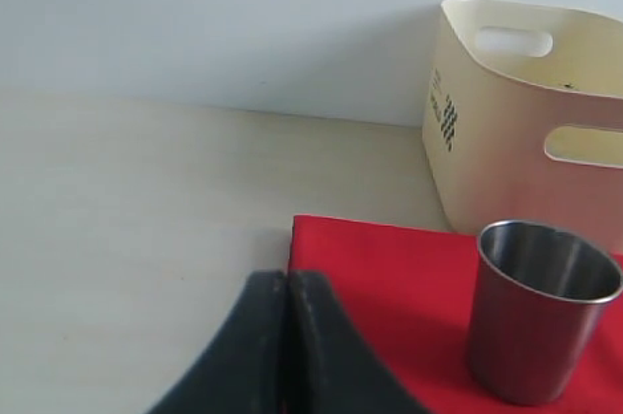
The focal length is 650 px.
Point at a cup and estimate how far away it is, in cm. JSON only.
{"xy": [538, 308], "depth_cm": 32.9}
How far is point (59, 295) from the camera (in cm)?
42.0
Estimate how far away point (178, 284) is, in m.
0.440
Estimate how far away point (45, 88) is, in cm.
70.0
